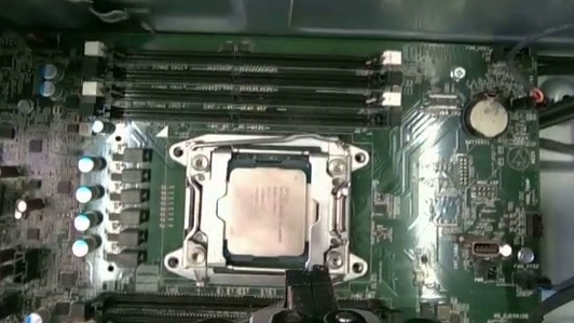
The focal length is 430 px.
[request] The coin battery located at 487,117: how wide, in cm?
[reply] 2.4
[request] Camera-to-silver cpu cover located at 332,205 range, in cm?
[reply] 21.5
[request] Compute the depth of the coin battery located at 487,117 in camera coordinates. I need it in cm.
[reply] 22.1
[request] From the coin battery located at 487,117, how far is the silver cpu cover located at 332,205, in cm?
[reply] 9.2
